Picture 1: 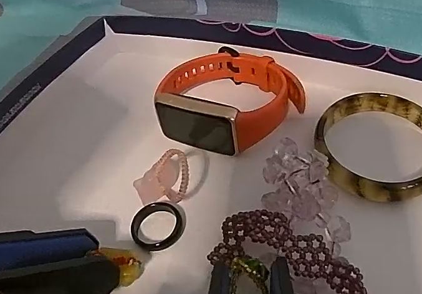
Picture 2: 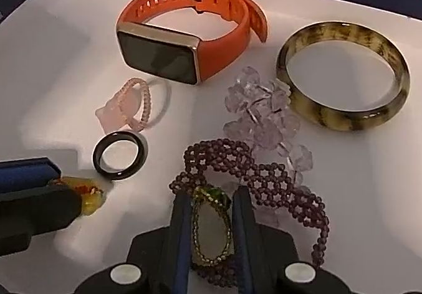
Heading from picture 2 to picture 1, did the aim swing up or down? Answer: Up.
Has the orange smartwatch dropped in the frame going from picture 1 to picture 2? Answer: No.
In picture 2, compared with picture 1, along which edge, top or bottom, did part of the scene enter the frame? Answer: Bottom.
